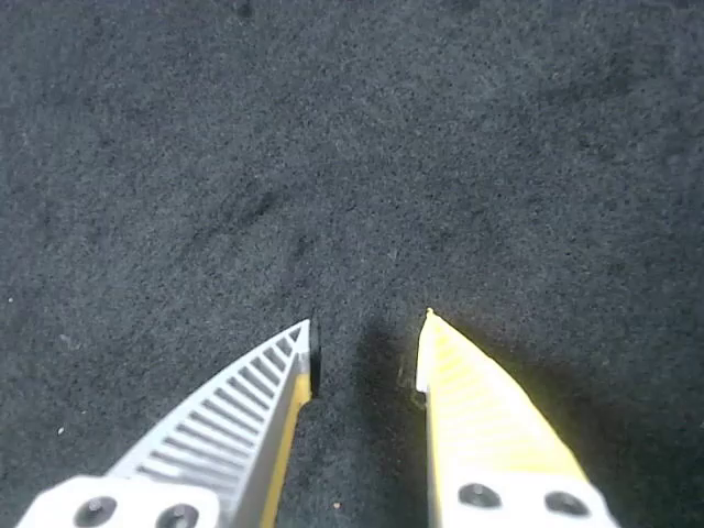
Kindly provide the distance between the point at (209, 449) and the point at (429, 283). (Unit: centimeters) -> 7.3cm
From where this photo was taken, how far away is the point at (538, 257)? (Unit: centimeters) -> 13.2cm
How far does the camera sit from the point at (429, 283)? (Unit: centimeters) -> 13.7cm
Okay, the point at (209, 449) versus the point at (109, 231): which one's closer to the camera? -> the point at (209, 449)
